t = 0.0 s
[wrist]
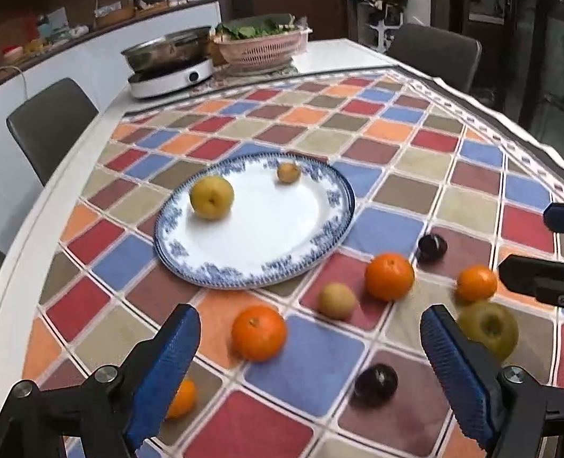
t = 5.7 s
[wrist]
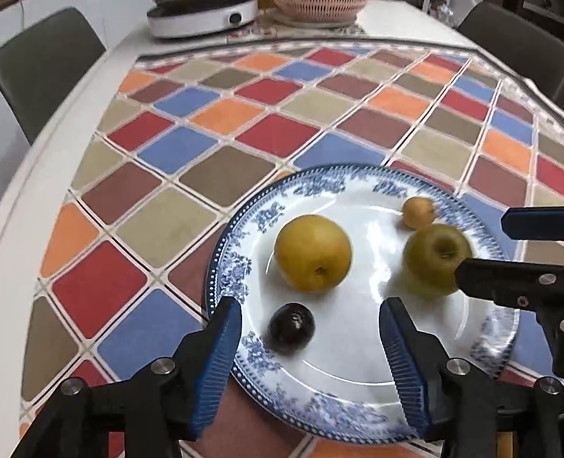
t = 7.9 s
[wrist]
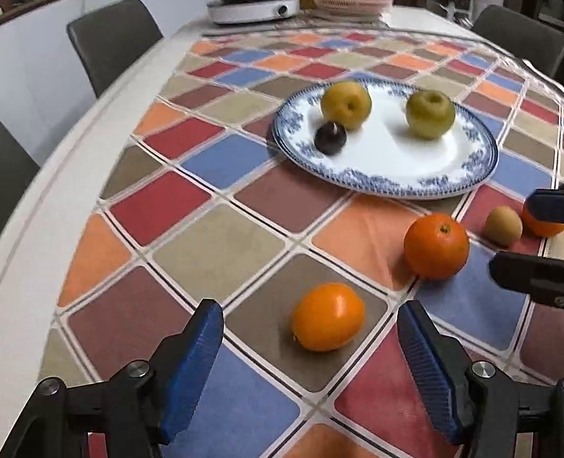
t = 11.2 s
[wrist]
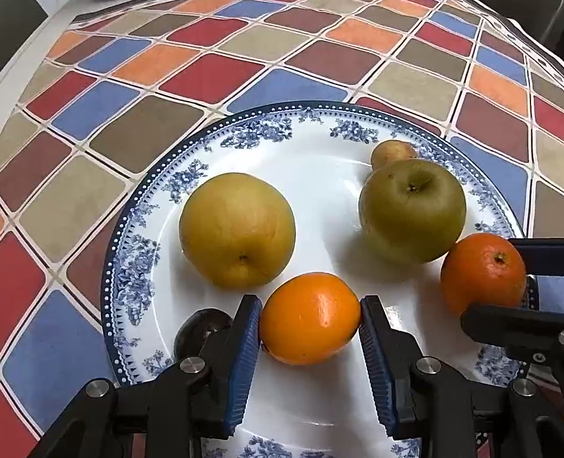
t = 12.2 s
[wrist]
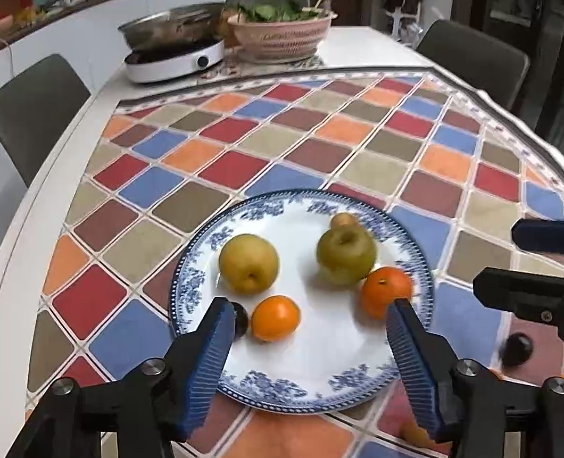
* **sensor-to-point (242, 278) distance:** 10 in
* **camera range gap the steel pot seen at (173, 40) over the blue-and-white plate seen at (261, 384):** 15 in
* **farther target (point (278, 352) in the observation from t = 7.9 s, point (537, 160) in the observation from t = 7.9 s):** Point (537, 160) in the observation from t = 7.9 s
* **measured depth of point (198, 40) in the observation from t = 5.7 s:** 22 in
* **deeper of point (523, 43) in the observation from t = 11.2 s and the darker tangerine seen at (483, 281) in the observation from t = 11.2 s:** Point (523, 43) in the observation from t = 11.2 s
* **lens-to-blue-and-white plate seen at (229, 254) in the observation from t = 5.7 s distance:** 9 in
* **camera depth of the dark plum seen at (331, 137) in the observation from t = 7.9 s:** 10 in
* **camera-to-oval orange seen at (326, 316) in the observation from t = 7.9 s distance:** 6 in
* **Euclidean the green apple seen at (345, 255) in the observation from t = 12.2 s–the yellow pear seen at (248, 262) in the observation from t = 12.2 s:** 3 in
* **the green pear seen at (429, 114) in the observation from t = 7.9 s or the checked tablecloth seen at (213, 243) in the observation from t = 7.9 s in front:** The checked tablecloth
